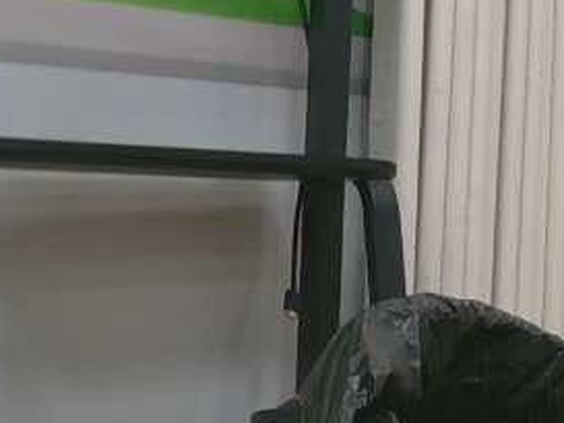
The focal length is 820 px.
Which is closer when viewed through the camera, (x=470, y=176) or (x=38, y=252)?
(x=38, y=252)

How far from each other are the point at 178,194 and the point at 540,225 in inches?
20.16

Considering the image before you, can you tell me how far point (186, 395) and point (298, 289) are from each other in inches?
8.37

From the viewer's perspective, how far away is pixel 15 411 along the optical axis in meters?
0.996

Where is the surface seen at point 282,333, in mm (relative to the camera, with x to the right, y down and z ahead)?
(0, 174, 1157)

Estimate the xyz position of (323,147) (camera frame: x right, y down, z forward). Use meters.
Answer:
(0.052, -0.080, 1.041)

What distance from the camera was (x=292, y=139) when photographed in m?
1.153

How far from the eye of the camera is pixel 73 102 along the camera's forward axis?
3.328 feet

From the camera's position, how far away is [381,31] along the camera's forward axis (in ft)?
3.694

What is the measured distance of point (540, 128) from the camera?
1.157m

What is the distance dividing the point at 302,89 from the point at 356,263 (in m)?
0.257

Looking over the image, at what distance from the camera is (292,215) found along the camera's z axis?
1.157 m

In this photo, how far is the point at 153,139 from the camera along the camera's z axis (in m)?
1.051

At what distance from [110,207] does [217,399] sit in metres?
0.304

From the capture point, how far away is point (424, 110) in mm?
1085

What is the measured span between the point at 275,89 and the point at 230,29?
0.102 meters

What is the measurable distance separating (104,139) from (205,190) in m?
0.151

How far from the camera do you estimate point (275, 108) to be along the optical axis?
1.139 m

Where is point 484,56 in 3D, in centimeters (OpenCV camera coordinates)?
(27.3, -20.8, 111.1)
